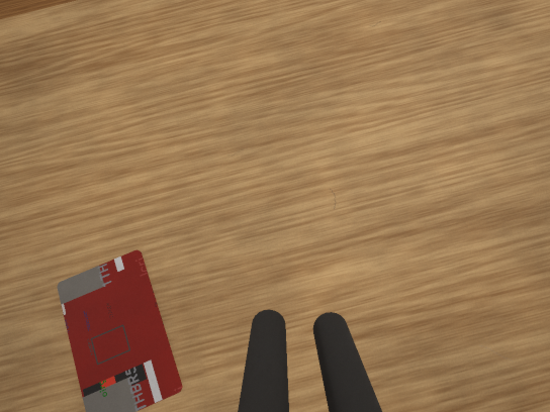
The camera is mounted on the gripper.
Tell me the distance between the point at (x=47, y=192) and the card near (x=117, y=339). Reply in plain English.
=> Measured point to point, the point at (x=47, y=192) and the card near (x=117, y=339) are 10.9 cm apart.
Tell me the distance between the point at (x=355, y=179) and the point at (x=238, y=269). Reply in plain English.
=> Measured point to point, the point at (x=355, y=179) and the point at (x=238, y=269) are 9.1 cm apart.
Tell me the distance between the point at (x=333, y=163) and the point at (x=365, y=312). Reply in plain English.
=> Measured point to point, the point at (x=333, y=163) and the point at (x=365, y=312) are 9.3 cm apart.
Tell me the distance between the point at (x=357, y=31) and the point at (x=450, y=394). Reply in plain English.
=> Measured point to point, the point at (x=357, y=31) and the point at (x=450, y=394) are 23.6 cm apart.
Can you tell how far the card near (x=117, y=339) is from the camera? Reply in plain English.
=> Relative to the camera, the card near (x=117, y=339) sits at a depth of 21.6 cm.
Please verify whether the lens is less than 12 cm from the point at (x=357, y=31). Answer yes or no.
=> no
